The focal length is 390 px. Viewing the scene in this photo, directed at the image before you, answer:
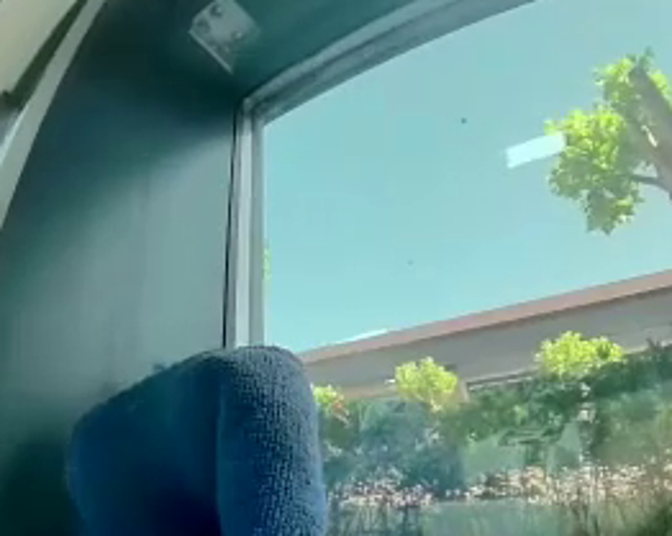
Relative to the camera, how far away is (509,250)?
19.2 centimetres

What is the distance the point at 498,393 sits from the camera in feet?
0.549

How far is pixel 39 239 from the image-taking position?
0.113 m

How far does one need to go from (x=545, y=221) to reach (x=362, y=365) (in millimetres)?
117

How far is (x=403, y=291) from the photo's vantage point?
0.204 metres

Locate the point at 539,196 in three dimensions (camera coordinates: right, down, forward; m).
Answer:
(0.105, -0.039, 0.197)

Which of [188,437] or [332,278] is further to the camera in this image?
[332,278]

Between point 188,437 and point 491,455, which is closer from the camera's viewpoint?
point 188,437

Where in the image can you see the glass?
(606,221)

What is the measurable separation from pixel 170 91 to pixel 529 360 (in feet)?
0.758

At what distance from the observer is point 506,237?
195mm

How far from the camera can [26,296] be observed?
102 mm

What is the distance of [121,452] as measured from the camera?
8.7 cm

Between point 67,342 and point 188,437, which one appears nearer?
point 188,437

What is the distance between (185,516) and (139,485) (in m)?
0.016

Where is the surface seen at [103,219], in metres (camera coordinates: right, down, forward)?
(-0.092, -0.023, 0.141)

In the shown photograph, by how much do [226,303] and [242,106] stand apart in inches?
6.20

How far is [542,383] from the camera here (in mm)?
162
